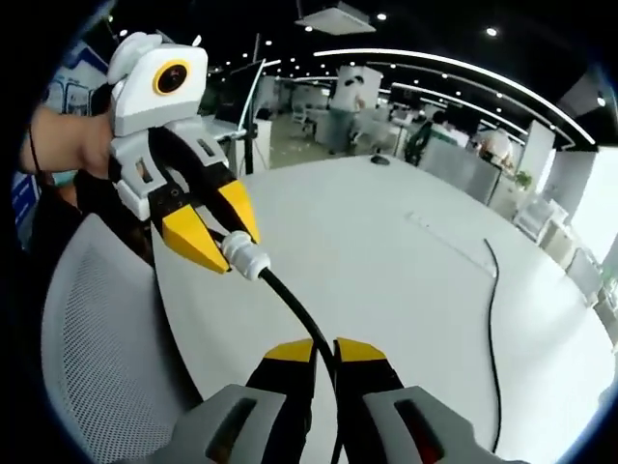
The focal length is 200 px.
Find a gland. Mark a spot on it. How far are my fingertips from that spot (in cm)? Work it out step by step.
Where the fingertips would meet: at (324, 333), depth ≈ 12.5 cm
Gland: at (242, 254), depth ≈ 11.5 cm
Forward = object depth - fingertip depth = 11.5 - 12.5 = -1.0 cm
Right of the fingertips ≈ -4.9 cm
Down from the fingertips ≈ -5.3 cm
Straight-line distance = √(forward² + right² + down²) = √((-1.0)² + (-4.9)² + (-5.3)²) = 7.3 cm
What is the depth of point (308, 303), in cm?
28.7
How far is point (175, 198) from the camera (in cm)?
10.4
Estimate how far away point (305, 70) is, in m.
4.116
